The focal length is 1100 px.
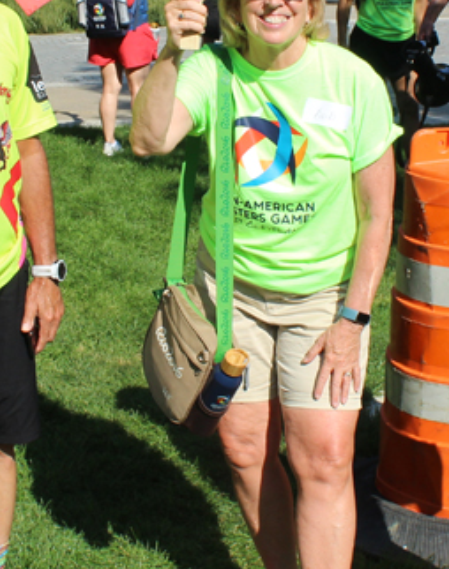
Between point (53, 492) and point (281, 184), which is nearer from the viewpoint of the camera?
point (281, 184)

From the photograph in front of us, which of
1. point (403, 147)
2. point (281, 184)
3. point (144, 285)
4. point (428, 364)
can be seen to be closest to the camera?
point (281, 184)

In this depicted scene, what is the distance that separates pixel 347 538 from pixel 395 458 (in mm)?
1000

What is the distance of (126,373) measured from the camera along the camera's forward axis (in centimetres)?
526

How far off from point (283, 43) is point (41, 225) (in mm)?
911

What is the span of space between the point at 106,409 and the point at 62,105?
7345 mm

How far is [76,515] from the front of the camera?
4120 mm

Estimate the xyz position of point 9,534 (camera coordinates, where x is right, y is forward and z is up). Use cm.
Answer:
(-68, 360, -79)

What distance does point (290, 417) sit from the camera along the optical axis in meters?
3.07

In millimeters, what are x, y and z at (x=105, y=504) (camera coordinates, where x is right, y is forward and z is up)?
(-444, 4202, -815)

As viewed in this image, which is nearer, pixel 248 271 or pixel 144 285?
pixel 248 271

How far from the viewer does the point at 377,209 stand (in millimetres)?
3016

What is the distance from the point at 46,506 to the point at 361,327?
168cm

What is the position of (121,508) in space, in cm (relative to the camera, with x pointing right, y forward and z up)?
(-38, 418, -82)

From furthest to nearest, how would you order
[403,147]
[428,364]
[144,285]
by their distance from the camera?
[403,147], [144,285], [428,364]

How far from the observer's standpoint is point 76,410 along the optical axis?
4.91 m

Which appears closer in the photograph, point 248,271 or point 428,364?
point 248,271

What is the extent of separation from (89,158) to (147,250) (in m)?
2.46

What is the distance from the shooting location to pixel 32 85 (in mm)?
3184

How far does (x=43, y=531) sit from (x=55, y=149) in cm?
600

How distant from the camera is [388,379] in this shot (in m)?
4.06

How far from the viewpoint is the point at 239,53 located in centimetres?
308

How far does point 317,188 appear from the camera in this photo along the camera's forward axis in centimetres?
298
